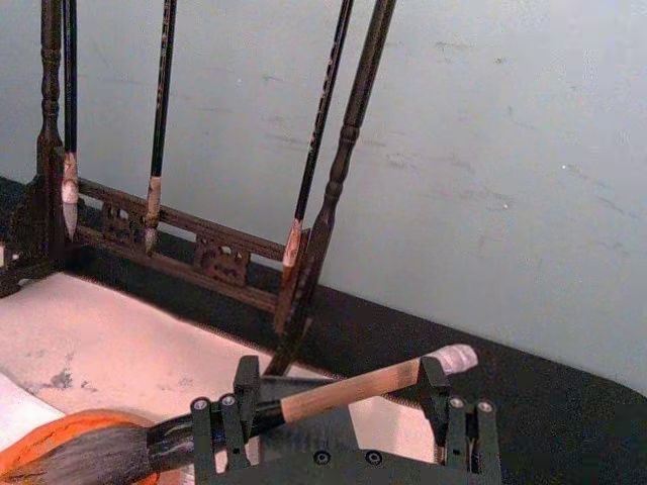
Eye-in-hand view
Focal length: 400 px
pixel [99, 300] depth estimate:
36.2 cm
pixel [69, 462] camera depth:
20.2 cm
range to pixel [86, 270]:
39.5 cm
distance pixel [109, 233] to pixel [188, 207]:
16.7 cm
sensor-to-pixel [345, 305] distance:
45.8 cm
